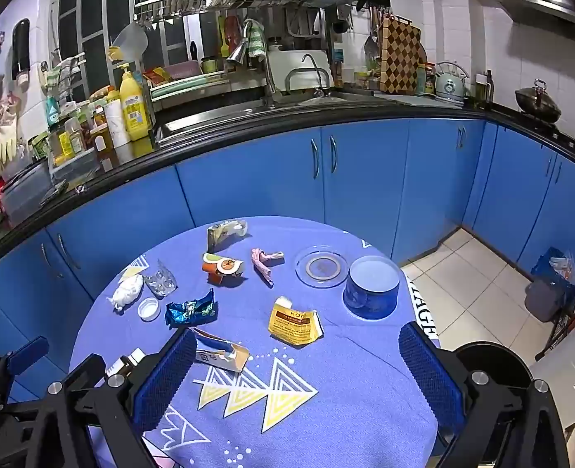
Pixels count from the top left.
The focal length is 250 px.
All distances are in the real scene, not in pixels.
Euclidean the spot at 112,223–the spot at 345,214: 685mm.
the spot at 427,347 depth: 79mm.
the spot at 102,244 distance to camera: 494mm.
